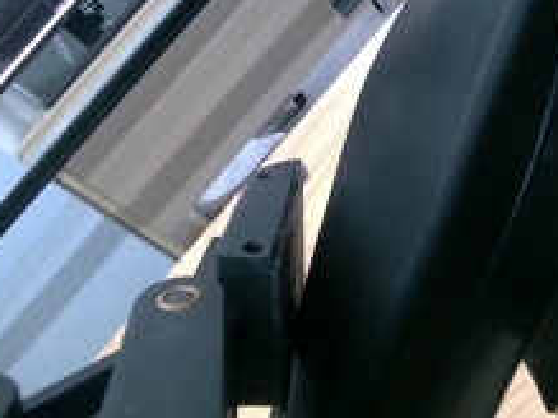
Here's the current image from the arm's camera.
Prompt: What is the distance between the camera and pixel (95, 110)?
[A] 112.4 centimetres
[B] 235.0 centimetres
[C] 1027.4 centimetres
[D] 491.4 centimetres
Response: [A] 112.4 centimetres

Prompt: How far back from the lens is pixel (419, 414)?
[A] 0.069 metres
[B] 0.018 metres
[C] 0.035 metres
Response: [A] 0.069 metres

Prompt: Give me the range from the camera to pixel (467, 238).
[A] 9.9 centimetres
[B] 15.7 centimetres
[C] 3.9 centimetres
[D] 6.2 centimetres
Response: [D] 6.2 centimetres

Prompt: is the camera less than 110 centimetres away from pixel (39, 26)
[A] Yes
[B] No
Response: [B] No

